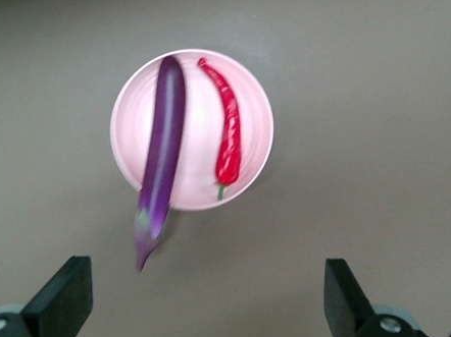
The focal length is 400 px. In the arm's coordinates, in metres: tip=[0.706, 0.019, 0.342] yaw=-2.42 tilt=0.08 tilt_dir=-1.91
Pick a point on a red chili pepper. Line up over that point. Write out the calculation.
Red chili pepper: pixel (228, 166)
Spot straight below the gripper: (208, 153)
Error right in the image: about 0.024 m
Error up in the image: about -0.017 m
Image right, in the arm's axes = (cos(yaw), sin(yaw)) = (cos(-2.42), sin(-2.42)) = (-0.751, -0.661)
Image up, in the arm's axes = (-sin(yaw), cos(yaw)) = (0.661, -0.751)
Move = error right * image right + error up * image up = 0.024 * (-0.751, -0.661) + (-0.017) * (0.661, -0.751) = (-0.029, -0.003) m
New position = tip + move = (0.706, 0.019) + (-0.029, -0.003) = (0.677, 0.016) m
Distance to move = sqrt((-0.029)^2 + (-0.003)^2) = 0.029 m
Lined up before moving (within 0.02 m)? 0.029 >= 0.02, so no
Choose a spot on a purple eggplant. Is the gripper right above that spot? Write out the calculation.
Purple eggplant: pixel (153, 209)
Spot straight below the gripper: (208, 153)
Error right in the image: about -0.066 m
Error up in the image: about -0.057 m
Image right, in the arm's axes = (cos(yaw), sin(yaw)) = (cos(-2.42), sin(-2.42)) = (-0.751, -0.661)
Image up, in the arm's axes = (-sin(yaw), cos(yaw)) = (0.661, -0.751)
Move = error right * image right + error up * image up = -0.066 * (-0.751, -0.661) + (-0.057) * (0.661, -0.751) = (0.012, 0.086) m
New position = tip + move = (0.706, 0.019) + (0.012, 0.086) = (0.718, 0.105) m
Distance to move = sqrt(0.012^2 + 0.086^2) = 0.087 m
Lined up (within 0.02 m)? 0.087 >= 0.02, so no
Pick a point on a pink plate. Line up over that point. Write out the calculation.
Pink plate: pixel (196, 186)
Spot straight below the gripper: (208, 153)
Error right in the image: about -0.017 m
Error up in the image: about -0.042 m
Image right, in the arm's axes = (cos(yaw), sin(yaw)) = (cos(-2.42), sin(-2.42)) = (-0.751, -0.661)
Image up, in the arm's axes = (-sin(yaw), cos(yaw)) = (0.661, -0.751)
Move = error right * image right + error up * image up = -0.017 * (-0.751, -0.661) + (-0.042) * (0.661, -0.751) = (-0.015, 0.043) m
New position = tip + move = (0.706, 0.019) + (-0.015, 0.043) = (0.691, 0.062) m
Distance to move = sqrt((-0.015)^2 + 0.043^2) = 0.046 m
Lined up before moving (within 0.02 m)? 0.046 >= 0.02, so no
